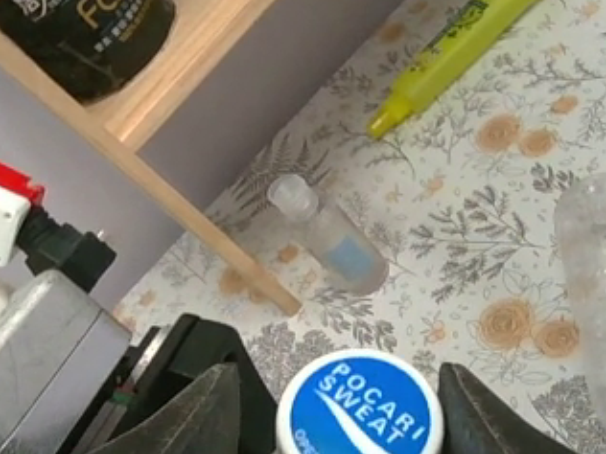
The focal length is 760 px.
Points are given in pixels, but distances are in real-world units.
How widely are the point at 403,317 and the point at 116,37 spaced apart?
280mm

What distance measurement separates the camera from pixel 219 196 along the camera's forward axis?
0.807 meters

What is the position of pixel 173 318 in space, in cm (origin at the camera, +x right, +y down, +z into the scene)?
(-12.2, 8.8, 71.9)

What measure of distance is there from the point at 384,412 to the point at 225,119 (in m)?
0.672

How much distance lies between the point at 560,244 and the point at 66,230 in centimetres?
37.1

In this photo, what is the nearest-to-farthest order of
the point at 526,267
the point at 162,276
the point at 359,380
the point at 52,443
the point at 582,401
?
1. the point at 359,380
2. the point at 52,443
3. the point at 582,401
4. the point at 526,267
5. the point at 162,276

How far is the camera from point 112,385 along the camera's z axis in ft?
0.688

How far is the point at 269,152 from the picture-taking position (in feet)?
2.591

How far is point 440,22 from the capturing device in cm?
75.1

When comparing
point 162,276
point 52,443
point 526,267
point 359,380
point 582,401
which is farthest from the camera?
point 162,276

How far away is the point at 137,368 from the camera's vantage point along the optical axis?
216 millimetres

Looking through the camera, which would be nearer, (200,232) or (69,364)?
(69,364)

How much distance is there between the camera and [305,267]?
654 mm

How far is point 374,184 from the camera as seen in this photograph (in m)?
0.666

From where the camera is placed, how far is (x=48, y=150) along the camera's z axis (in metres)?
0.725

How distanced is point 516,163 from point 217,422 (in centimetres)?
50.4

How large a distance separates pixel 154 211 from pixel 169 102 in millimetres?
309

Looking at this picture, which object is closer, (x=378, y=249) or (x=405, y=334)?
(x=405, y=334)

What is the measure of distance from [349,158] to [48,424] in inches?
22.57

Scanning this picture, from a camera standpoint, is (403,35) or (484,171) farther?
(403,35)

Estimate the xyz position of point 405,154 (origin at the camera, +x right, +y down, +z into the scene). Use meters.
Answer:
(0.091, -0.063, 0.666)

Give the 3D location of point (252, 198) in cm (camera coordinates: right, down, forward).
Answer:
(-5.0, -2.8, 76.0)

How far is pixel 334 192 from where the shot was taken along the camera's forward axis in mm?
693
